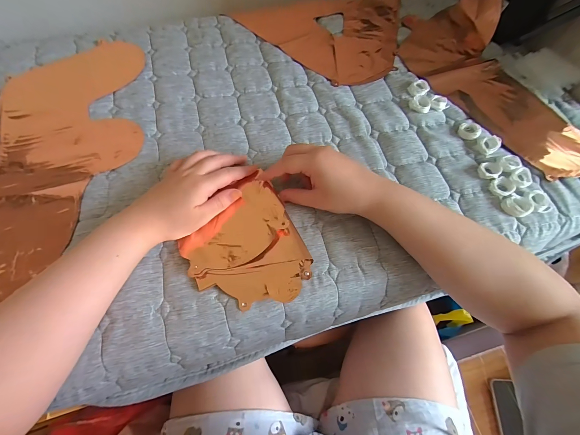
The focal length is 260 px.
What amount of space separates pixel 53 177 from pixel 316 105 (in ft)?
1.315

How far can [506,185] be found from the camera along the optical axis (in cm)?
36.8

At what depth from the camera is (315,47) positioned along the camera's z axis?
0.498 m

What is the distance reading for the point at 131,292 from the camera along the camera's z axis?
302 mm

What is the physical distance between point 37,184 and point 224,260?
0.289 meters

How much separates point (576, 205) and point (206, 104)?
0.555 m

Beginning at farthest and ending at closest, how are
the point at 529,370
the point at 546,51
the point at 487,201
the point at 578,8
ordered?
the point at 546,51
the point at 578,8
the point at 487,201
the point at 529,370

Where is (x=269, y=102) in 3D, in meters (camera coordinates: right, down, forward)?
(-0.034, -0.190, 0.434)

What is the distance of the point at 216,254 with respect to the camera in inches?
12.40

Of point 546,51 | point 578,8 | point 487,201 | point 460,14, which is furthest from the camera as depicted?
point 460,14

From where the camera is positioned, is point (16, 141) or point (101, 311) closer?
point (101, 311)

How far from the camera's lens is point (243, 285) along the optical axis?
30.4 cm

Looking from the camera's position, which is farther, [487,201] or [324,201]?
[487,201]

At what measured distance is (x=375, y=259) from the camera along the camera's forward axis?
32.7cm

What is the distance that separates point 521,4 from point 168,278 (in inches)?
28.14

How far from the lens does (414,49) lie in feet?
1.652

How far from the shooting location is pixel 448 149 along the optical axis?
0.397 m

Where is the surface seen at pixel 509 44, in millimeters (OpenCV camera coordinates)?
(399, -314, 479)

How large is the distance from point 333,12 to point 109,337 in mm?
663

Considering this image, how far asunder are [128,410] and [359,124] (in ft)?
2.040

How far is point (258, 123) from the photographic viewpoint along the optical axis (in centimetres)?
41.6

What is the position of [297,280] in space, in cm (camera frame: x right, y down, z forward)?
(0.8, 7.2, 30.1)
